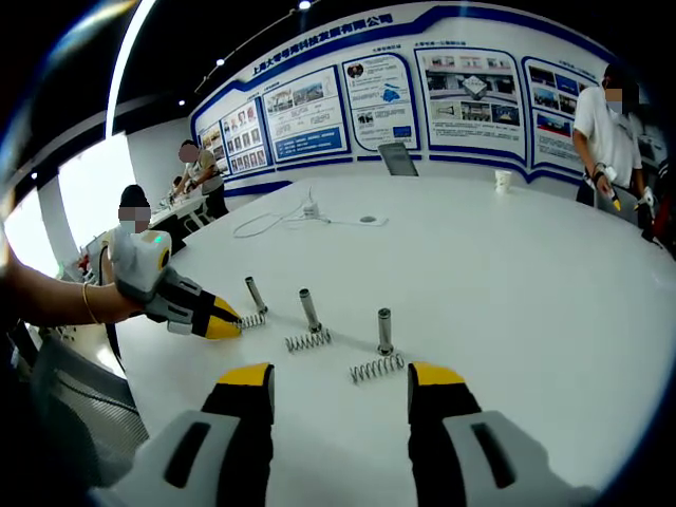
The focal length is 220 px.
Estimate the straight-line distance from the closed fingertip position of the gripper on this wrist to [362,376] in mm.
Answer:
83

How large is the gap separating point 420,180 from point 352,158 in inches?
62.52

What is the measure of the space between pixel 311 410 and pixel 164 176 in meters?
5.057

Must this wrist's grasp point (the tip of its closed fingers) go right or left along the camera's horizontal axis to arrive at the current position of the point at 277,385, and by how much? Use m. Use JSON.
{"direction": "left", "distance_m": 0.071}

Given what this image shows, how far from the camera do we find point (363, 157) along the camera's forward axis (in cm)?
220.3

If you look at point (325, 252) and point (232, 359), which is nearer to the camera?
point (232, 359)

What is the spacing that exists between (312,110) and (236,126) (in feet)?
4.973

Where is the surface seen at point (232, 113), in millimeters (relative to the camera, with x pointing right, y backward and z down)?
(-1730, -2626, -2342)

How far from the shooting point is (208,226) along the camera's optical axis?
2.571 feet

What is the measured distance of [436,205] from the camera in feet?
1.915

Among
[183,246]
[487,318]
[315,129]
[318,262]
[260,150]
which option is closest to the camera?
[487,318]

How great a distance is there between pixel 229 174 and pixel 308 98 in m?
2.166

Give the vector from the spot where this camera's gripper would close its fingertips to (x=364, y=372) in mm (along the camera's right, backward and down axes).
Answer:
(18, -69, 45)

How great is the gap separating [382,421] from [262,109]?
3350mm

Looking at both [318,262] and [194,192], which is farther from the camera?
[194,192]

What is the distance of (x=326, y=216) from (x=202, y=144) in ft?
14.824

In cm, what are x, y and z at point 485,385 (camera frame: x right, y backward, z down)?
(13.7, -15.5, 11.8)

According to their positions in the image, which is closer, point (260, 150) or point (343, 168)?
point (343, 168)

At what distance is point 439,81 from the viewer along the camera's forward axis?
135.7cm

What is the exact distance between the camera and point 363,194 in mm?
763

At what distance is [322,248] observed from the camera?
1.464 feet

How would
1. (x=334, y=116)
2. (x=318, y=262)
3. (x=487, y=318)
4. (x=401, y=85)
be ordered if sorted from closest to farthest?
(x=487, y=318)
(x=318, y=262)
(x=401, y=85)
(x=334, y=116)

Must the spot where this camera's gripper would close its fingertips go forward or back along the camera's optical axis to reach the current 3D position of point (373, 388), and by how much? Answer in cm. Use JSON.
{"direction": "forward", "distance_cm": 5.7}

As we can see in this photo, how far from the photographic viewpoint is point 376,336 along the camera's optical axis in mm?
239

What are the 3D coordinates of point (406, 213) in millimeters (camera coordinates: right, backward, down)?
(166, -552, -123)

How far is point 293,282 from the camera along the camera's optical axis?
14.07 inches

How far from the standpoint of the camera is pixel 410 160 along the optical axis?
144.6 cm
